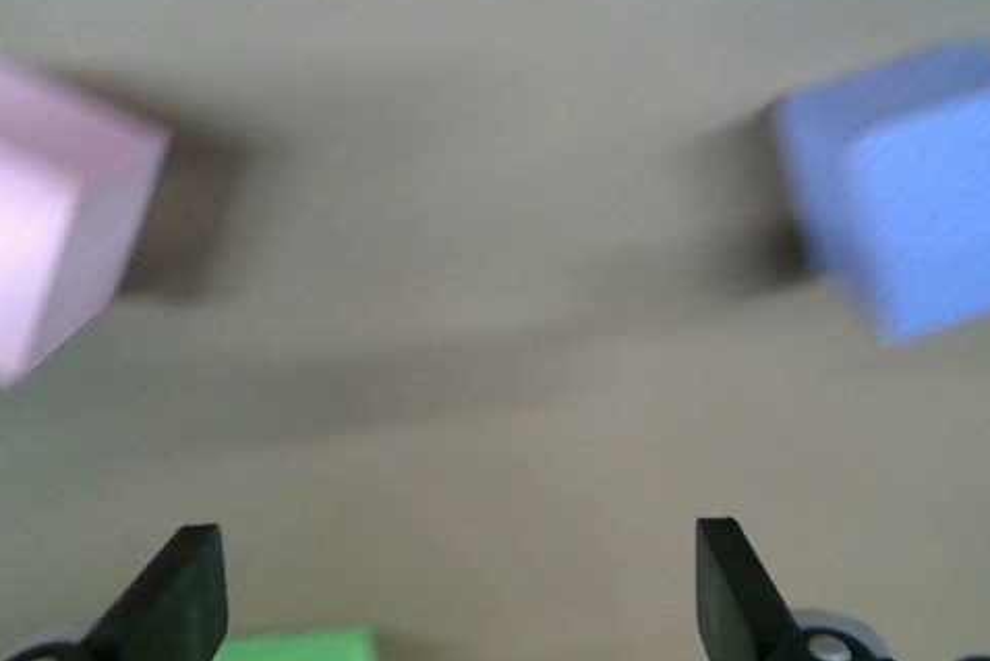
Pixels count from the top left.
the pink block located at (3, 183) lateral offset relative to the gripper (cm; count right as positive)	-12
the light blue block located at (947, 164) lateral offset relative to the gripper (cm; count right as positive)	12
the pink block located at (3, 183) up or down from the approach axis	up
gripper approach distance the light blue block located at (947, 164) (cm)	4
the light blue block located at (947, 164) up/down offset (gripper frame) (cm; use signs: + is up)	7
